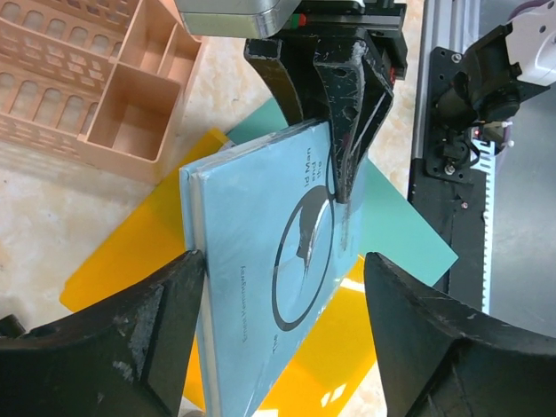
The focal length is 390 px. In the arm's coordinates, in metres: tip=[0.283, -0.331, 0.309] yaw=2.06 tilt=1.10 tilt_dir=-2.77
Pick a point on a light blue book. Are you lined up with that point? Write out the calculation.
Light blue book: pixel (270, 228)
Spot straight below the gripper: (264, 269)
Error right in the picture ≈ 0.003 m
Error up in the picture ≈ 0.020 m
Picture right, in the arm's axes = (cos(yaw), sin(yaw)) = (cos(2.06), sin(2.06)) = (-0.470, 0.883)
Picture up, in the arm's axes = (-sin(yaw), cos(yaw)) = (-0.883, -0.470)
Move = error right × picture right + error up × picture up = 0.003 × (-0.470, 0.883) + 0.020 × (-0.883, -0.470) = (-0.019, -0.007) m
Target = tip + move = (0.283, -0.331) + (-0.019, -0.007) = (0.264, -0.338) m
Length of the move = √((-0.019)² + (-0.007)²) = 0.02025 m
Lined up (within 0.02 m)? 0.02025 ≥ 0.02, so no
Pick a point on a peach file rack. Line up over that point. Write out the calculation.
Peach file rack: pixel (59, 75)
Spot straight below the gripper: (264, 269)
Error right in the picture ≈ -0.183 m
Error up in the picture ≈ 0.218 m
Picture right, in the arm's axes = (cos(yaw), sin(yaw)) = (cos(2.06), sin(2.06)) = (-0.470, 0.883)
Picture up, in the arm's axes = (-sin(yaw), cos(yaw)) = (-0.883, -0.470)
Move = error right × picture right + error up × picture up = -0.183 × (-0.470, 0.883) + 0.218 × (-0.883, -0.470) = (-0.106, -0.264) m
Target = tip + move = (0.283, -0.331) + (-0.106, -0.264) = (0.177, -0.595) m
Length of the move = √((-0.106)² + (-0.264)²) = 0.284 m
Lined up to begin with (within 0.02 m)? 0.284 ≥ 0.02, so no
